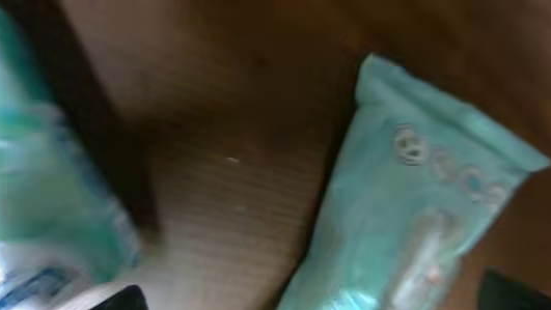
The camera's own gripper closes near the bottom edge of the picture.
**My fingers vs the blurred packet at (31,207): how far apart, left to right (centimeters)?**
Around 6.6 centimeters to the left.

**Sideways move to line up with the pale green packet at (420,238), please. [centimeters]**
Just about 4.1 centimeters to the right.

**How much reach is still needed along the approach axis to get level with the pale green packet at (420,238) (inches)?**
The pale green packet at (420,238) is 1.1 inches ahead.

